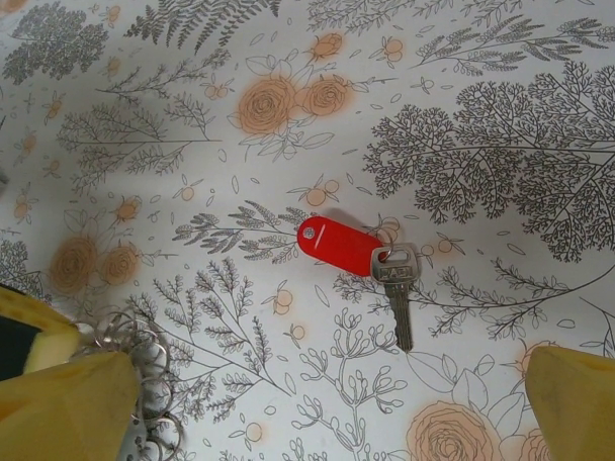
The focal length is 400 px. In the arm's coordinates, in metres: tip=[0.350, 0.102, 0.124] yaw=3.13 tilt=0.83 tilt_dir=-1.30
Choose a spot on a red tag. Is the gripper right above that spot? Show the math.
Red tag: at (340, 246)
Going straight down, the gripper lands at: (396, 363)
Error right in the picture ≈ -0.024 m
Error up in the picture ≈ 0.059 m
Picture right, in the arm's axes = (cos(yaw), sin(yaw)) = (cos(3.13), sin(3.13)) = (-1.000, 0.012)
Picture up, in the arm's axes = (-sin(yaw), cos(yaw)) = (-0.012, -1.000)
Move = error right · picture right + error up · picture up = -0.024 · (-1.000, 0.012) + 0.059 · (-0.012, -1.000) = (0.023, -0.059) m
Goal = tip + move = (0.350, 0.102) + (0.023, -0.059) = (0.373, 0.043) m
Length of the move = √(0.023² + (-0.059)²) = 0.063 m
Lined up (within 0.02 m)? 0.063 ≥ 0.02, so no
